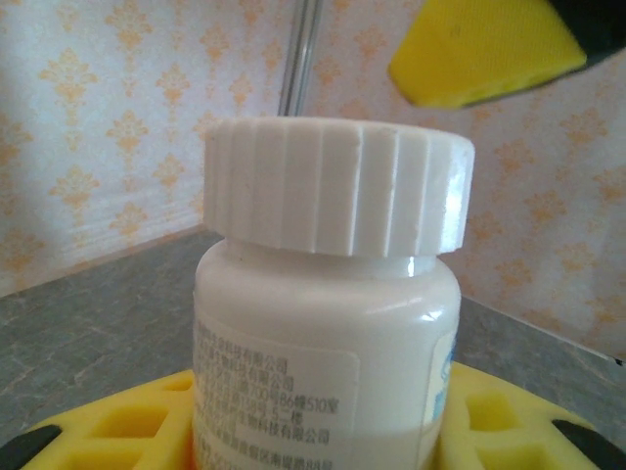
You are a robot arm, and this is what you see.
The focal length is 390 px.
Across, is the ribbed white cap bigger than 0.03 m? (yes/no)
no
What would the ribbed white cap measure tip to tip? Answer in metres. Round it. Number only.
0.04
How far away from the viewer does the ribbed white cap sit? Answer in metres. Round it. Number only.
0.05
